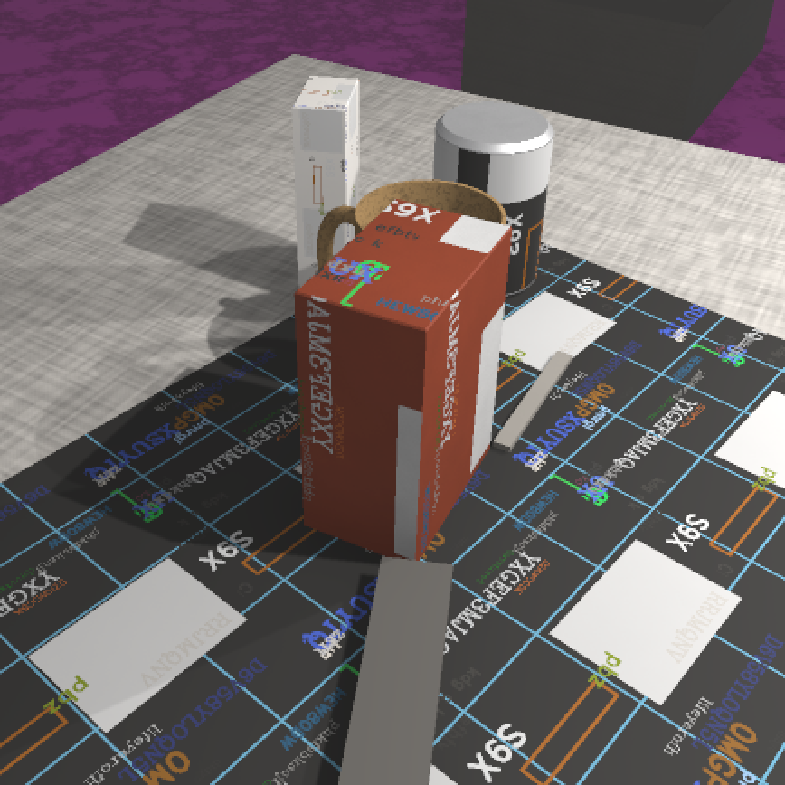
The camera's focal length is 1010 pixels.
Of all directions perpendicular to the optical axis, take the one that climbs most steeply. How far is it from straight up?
38 deg

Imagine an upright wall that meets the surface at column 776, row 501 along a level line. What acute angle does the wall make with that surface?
90 deg

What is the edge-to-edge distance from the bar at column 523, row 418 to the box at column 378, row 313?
0.3 cm

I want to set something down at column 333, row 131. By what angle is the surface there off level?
90 deg

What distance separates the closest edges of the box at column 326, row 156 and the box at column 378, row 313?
11.8 cm

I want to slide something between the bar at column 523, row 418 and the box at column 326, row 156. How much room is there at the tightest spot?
13.9 cm

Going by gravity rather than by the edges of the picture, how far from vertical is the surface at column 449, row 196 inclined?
0 deg

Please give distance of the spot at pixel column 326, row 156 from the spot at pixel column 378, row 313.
22.2 cm

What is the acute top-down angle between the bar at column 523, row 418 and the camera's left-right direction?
62 deg

